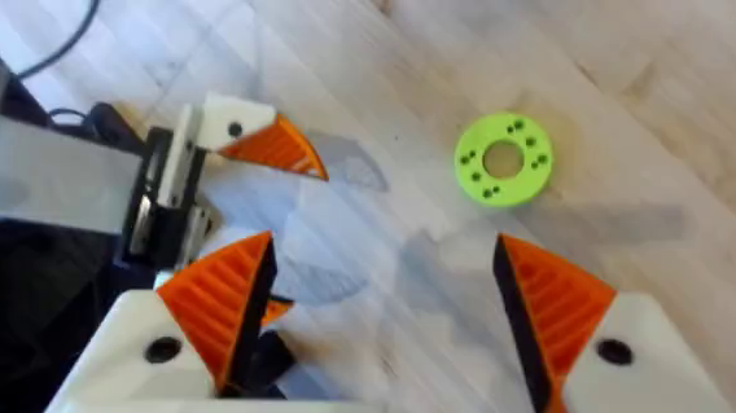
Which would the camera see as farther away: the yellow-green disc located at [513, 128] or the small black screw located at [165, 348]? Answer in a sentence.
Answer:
Given the yellow-green disc located at [513, 128] and the small black screw located at [165, 348], the farther one from the lens is the yellow-green disc.
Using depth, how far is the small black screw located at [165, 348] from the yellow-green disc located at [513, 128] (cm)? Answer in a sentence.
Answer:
The 3D distance between the small black screw located at [165, 348] and the yellow-green disc located at [513, 128] comes to 36.2cm.
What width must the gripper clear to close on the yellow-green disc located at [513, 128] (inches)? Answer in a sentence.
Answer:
The width across the yellow-green disc located at [513, 128] works out to 3.5in.
